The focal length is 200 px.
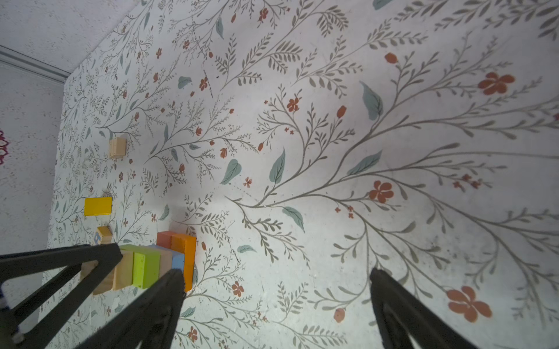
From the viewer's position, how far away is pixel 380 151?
148 millimetres

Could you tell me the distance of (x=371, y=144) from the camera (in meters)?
0.152

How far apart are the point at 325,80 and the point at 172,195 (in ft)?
0.780

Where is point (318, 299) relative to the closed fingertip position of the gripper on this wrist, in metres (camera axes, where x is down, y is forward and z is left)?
(0.050, 0.066, -0.034)

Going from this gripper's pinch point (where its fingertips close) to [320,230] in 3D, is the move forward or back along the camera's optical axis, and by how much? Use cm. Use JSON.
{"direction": "forward", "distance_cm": 7.1}

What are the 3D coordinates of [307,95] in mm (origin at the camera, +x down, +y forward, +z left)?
(-65, 183, -28)

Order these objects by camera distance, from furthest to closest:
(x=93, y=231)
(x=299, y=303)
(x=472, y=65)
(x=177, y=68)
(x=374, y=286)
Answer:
(x=93, y=231) > (x=177, y=68) > (x=299, y=303) > (x=472, y=65) > (x=374, y=286)

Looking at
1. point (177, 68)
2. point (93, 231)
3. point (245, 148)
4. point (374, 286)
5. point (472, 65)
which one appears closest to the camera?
point (374, 286)

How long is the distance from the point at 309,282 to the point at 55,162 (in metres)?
0.854

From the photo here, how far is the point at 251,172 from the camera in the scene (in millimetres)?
207

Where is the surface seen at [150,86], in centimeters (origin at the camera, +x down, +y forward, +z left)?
(-13.1, 33.1, 21.4)

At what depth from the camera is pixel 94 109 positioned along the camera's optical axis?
44.9 centimetres

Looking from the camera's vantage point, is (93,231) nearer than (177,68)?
No

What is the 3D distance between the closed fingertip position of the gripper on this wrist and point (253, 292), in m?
0.117

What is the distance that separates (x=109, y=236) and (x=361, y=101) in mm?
437

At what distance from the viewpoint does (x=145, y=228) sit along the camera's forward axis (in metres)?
0.295

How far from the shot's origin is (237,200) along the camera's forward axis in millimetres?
212

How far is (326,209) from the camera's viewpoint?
16.4 cm

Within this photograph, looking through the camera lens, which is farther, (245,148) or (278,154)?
(245,148)

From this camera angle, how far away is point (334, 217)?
0.160 m

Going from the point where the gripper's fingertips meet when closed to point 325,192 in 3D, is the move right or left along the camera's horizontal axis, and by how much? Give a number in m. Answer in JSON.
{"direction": "right", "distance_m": 0.042}

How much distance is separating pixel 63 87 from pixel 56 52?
0.124 m

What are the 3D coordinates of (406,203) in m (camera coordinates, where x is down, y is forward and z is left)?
(0.022, 0.137, -0.090)

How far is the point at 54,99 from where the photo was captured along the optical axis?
0.615 m

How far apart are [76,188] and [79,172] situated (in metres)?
0.036

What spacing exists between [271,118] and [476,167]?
160mm

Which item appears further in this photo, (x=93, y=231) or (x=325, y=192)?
(x=93, y=231)
